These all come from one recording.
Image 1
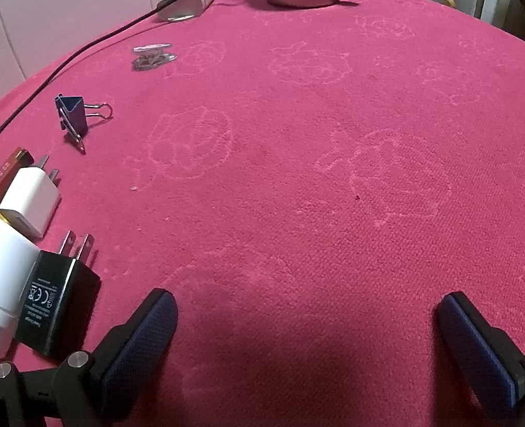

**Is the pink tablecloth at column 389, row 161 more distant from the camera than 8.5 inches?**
Nope.

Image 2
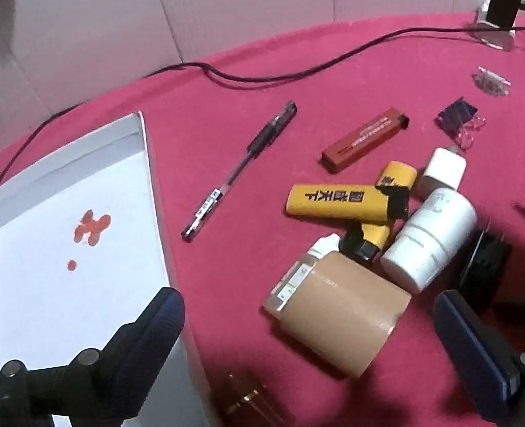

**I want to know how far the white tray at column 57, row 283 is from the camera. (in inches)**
Approximately 8.7 inches.

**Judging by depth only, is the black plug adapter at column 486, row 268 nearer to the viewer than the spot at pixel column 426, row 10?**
Yep.

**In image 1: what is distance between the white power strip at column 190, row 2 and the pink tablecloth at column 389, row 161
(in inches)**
Approximately 11.4 inches.

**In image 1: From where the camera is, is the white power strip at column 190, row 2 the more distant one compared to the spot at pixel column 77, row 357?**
Yep.

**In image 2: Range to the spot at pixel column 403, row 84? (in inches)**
Approximately 10.4 inches.

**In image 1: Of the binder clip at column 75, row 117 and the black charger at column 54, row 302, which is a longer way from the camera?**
The binder clip.

